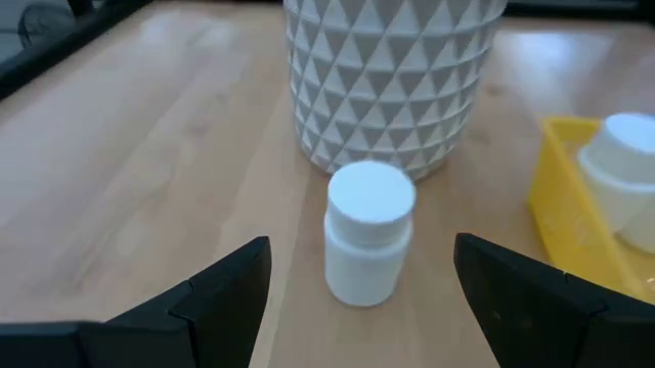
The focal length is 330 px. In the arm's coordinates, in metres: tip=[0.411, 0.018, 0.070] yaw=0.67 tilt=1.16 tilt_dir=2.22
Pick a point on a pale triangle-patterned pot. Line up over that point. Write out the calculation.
Pale triangle-patterned pot: pixel (387, 55)
Spot straight below the gripper: (346, 341)
Error right in the image ≈ 0.018 m
Error up in the image ≈ 0.098 m
Image right, in the arm's axes = (cos(yaw), sin(yaw)) = (cos(0.67), sin(0.67)) = (0.784, 0.621)
Image up, in the arm's axes = (-sin(yaw), cos(yaw)) = (-0.621, 0.784)
Move = error right · image right + error up · image up = 0.018 · (0.784, 0.621) + 0.098 · (-0.621, 0.784) = (-0.047, 0.088) m
New position = tip + move = (0.411, 0.018) + (-0.047, 0.088) = (0.364, 0.106) m
Length of the move = √((-0.047)² + 0.088²) = 0.100 m
Lined up to begin with (within 0.02 m)? 0.100 ≥ 0.02, so no
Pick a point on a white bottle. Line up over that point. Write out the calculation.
White bottle: pixel (372, 190)
Spot straight below the gripper: (346, 341)
Error right in the image ≈ 0.007 m
Error up in the image ≈ 0.031 m
Image right, in the arm's axes = (cos(yaw), sin(yaw)) = (cos(0.67), sin(0.67)) = (0.784, 0.621)
Image up, in the arm's axes = (-sin(yaw), cos(yaw)) = (-0.621, 0.784)
Move = error right · image right + error up · image up = 0.007 · (0.784, 0.621) + 0.031 · (-0.621, 0.784) = (-0.014, 0.029) m
New position = tip + move = (0.411, 0.018) + (-0.014, 0.029) = (0.397, 0.047) m
Length of the move = √((-0.014)² + 0.029²) = 0.032 m
Lined up to begin with (within 0.02 m)? 0.032 ≥ 0.02, so no
